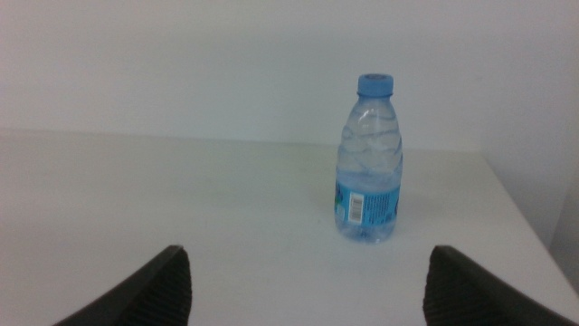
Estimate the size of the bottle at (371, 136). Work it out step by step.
Real size ≈ 16.4 cm
Edges: (364, 241), (376, 75)
Size in pixels = sqrt((376 - 364)^2 + (241 - 75)^2) = 166 px
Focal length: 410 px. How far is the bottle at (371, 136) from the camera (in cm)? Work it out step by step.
Depth = focal length * real size / size in pixels = 410 * 16.4 / 166 = 40.5 cm
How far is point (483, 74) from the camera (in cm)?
57.6
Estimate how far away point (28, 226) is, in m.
0.45
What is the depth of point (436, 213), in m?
0.47
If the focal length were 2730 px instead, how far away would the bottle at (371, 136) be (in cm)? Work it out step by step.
Depth = focal length * real size / size in pixels = 2730 * 16.4 / 166 = 269.7 cm
